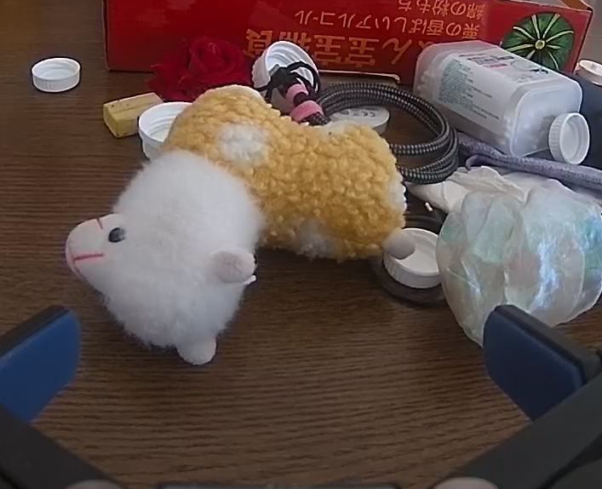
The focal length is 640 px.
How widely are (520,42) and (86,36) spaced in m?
0.302

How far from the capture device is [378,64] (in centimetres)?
39.4

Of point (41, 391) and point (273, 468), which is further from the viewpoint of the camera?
point (273, 468)

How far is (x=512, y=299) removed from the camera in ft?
0.708

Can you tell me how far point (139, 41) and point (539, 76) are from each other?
0.777 feet

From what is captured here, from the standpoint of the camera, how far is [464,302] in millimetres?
221

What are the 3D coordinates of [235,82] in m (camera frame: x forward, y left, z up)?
(0.332, 0.035, 0.087)

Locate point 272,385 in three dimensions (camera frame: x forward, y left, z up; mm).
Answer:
(221, 10, -50)

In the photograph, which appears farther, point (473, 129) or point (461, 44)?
point (461, 44)

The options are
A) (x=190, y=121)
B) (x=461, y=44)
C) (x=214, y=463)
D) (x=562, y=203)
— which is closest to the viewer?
(x=214, y=463)

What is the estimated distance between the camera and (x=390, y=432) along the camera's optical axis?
0.692ft

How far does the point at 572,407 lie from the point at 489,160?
261 mm

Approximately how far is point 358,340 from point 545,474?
17.5cm

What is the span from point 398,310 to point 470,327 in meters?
0.039

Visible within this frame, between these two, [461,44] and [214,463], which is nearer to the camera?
[214,463]

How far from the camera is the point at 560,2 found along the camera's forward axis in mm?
417

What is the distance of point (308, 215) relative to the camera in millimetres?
242

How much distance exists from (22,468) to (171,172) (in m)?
0.168

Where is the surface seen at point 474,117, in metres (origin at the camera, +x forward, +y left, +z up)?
(0.335, -0.096, 0.068)

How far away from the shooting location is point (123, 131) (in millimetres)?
322

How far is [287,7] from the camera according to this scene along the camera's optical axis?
35.8 centimetres

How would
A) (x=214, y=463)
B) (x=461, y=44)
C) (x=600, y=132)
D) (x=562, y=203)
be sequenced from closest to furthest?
(x=214, y=463) < (x=562, y=203) < (x=600, y=132) < (x=461, y=44)

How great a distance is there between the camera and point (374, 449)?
0.205 metres
